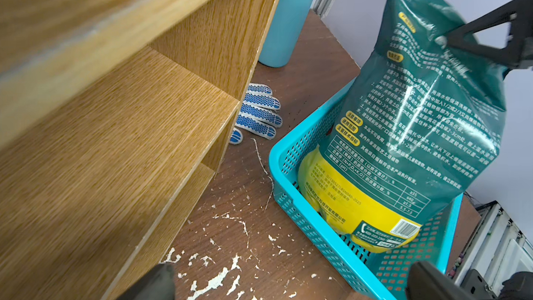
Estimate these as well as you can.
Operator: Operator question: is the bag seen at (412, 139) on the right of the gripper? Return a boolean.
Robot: true
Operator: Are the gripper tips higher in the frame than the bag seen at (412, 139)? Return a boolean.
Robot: false
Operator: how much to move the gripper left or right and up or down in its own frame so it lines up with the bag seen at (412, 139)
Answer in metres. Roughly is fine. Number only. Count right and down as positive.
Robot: [0.15, 0.05]
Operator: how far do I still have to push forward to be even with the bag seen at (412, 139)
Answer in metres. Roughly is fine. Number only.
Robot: 0.20
